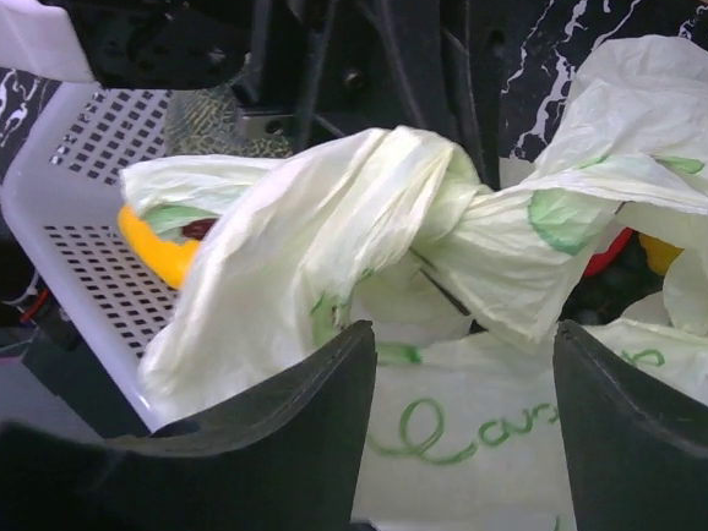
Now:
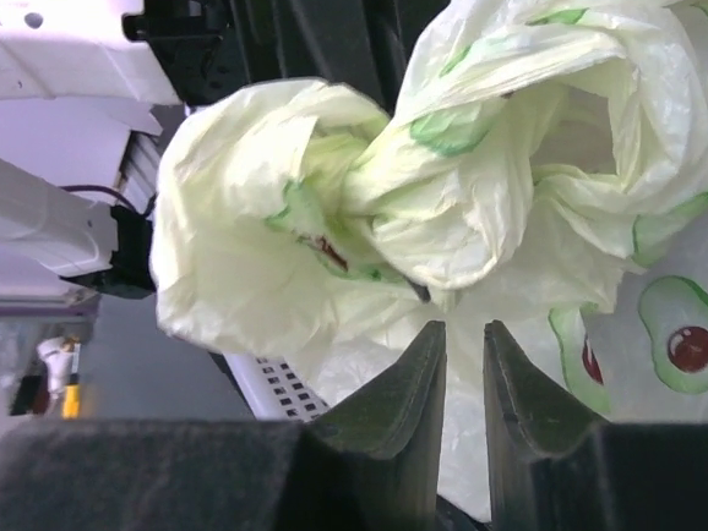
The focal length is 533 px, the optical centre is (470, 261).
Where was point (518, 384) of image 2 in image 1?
on the gripper
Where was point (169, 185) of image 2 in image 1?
moved
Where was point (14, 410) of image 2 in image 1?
out of view
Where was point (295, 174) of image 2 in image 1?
moved
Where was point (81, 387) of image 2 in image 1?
out of view
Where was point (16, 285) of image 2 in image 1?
out of view
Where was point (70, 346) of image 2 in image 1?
out of view
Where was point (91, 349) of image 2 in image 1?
out of view
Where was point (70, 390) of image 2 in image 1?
out of view
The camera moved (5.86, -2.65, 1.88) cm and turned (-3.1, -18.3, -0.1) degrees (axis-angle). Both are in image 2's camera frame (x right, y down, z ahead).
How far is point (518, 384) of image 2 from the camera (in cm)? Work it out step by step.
Match in image 1: it moves with the camera, so can't triangulate
Depth by eye ≈ 9.6 cm
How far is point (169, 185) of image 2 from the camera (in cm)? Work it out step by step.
Match in image 1: it moved, so can't triangulate
Depth by eye ≈ 13.1 cm
